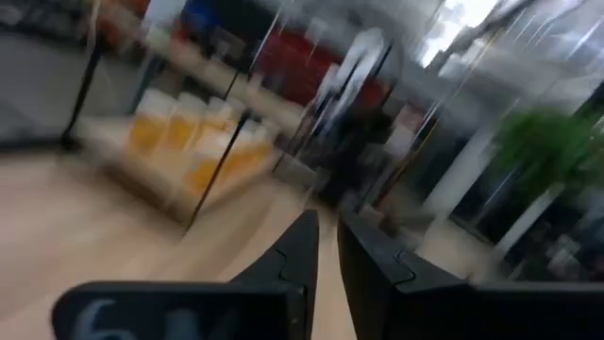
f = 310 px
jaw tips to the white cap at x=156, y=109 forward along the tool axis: 32.9 cm.
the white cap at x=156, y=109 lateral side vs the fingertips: Left.
